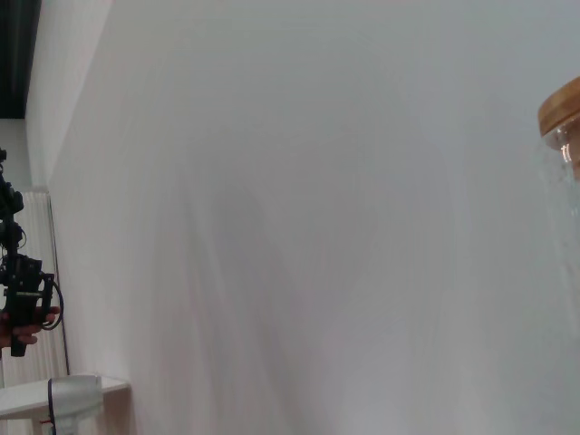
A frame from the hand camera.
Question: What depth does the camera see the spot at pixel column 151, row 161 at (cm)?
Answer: 118.6 cm

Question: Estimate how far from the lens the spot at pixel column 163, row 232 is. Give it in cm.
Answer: 115.6 cm

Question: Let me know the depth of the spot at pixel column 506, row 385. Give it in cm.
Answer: 47.3 cm

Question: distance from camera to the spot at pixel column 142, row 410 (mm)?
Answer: 1364 mm

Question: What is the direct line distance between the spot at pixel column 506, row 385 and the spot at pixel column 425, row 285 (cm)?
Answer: 11.5 cm

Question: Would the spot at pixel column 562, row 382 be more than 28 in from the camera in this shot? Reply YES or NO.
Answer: NO

